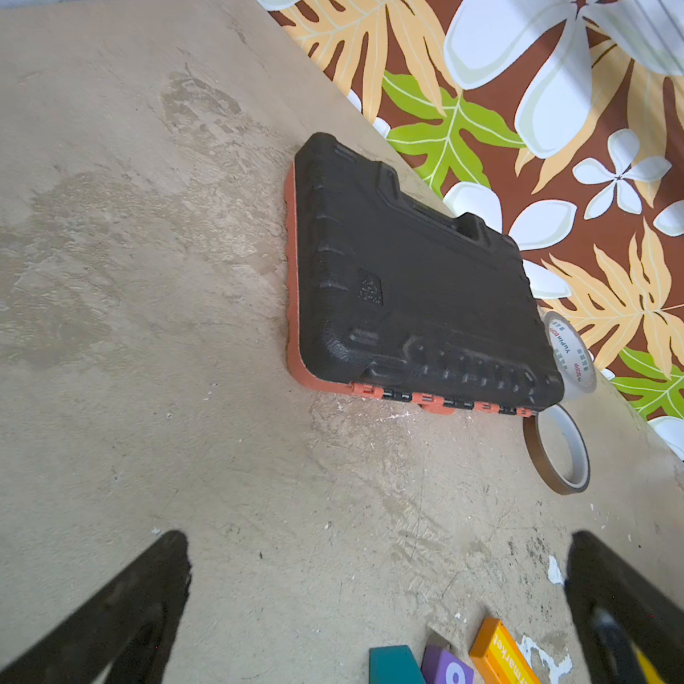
Operator: Relative to the gripper, where exactly is the orange block: left/right, above/below, ahead/behind?
Robot: 3.0 inches to the right; 7.6 inches down; 3.1 inches forward
Operator: How far does the hand have to reach forward to get level with the tool case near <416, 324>?
Robot: 7.2 inches
Operator: Current distance from fingertips to the dark tape roll near <579, 459>?
Robot: 16.0 inches
Operator: Is the gripper pointing at the tool case tightly enough, meaning within 0.65 inches?
Robot: Nope
